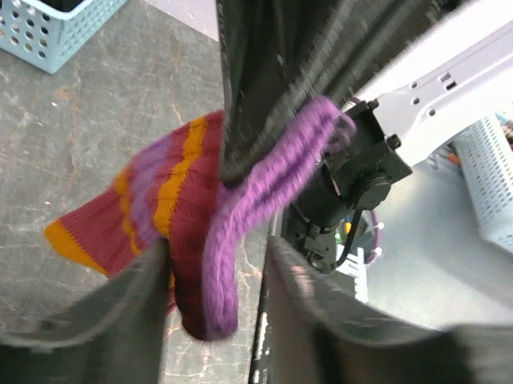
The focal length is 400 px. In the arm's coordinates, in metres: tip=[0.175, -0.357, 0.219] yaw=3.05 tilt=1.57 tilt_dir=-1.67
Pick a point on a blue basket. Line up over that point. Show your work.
Blue basket: at (37, 32)
Where the gripper would land: (218, 246)
Gap right in the picture ≈ -0.135 m
Gap up in the picture ≈ 0.301 m
Picture right, in the arm's axes = (cos(yaw), sin(yaw)) = (cos(3.05), sin(3.05)) = (-0.996, 0.091)
Picture up, in the arm's axes = (-sin(yaw), cos(yaw)) = (-0.091, -0.996)
Move = gap right · picture right + gap up · picture up = -0.135 · (-0.996, 0.091) + 0.301 · (-0.091, -0.996) = (0.107, -0.312) m
Target = tip + move = (0.175, -0.357) + (0.107, -0.312) = (0.282, -0.669) m
Length of the move = √(0.107² + (-0.312)²) = 0.330 m
Already lined up (within 0.02 m)? 0.330 ≥ 0.02, so no
